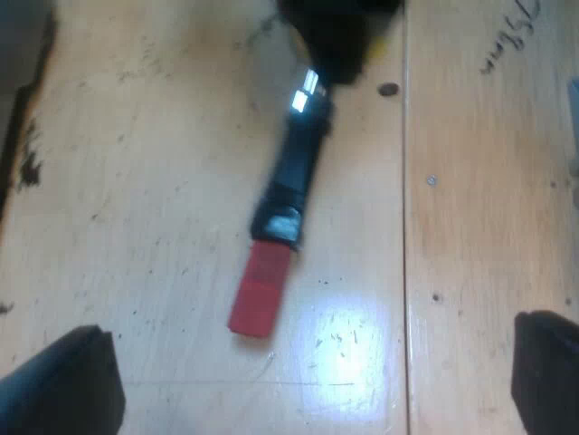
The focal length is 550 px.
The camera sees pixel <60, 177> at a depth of 0.338 metres.
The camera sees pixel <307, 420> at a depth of 0.283 metres.
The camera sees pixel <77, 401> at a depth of 0.101 metres.
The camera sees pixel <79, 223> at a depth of 0.327 metres.
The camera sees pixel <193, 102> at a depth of 0.350 metres.
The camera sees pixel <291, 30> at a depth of 0.363 metres.
